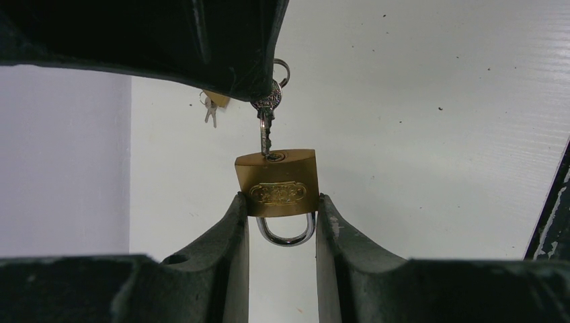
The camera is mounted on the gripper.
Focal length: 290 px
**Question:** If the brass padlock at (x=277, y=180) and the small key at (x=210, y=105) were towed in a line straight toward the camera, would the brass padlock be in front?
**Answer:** yes

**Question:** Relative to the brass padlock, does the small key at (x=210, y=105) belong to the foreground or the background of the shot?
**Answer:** the background

